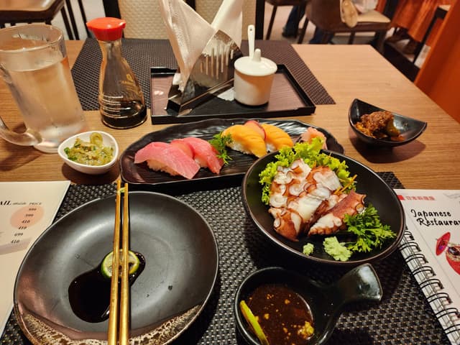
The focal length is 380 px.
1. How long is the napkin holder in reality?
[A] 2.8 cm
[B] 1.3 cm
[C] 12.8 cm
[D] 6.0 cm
C
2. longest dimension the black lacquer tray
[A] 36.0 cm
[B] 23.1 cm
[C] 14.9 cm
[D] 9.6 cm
B
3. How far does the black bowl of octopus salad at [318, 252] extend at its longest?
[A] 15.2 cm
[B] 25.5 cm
A
